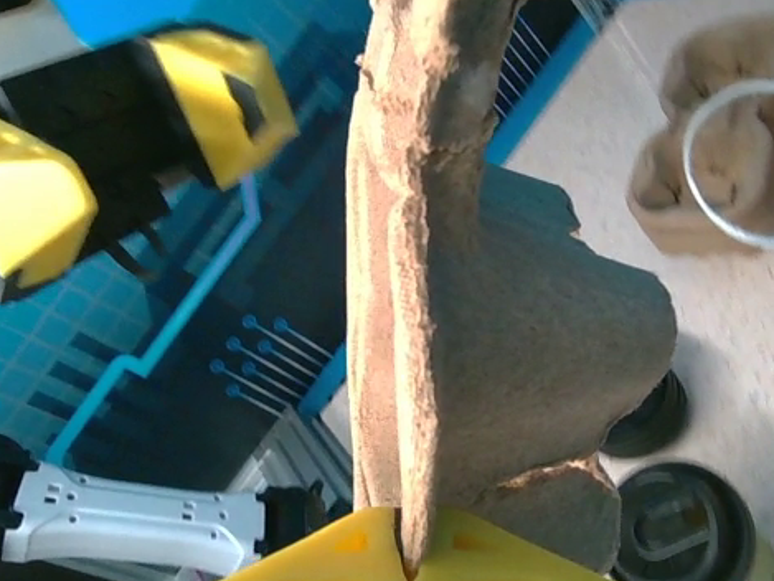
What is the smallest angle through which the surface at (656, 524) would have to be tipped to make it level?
3 deg.
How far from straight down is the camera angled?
59 deg.
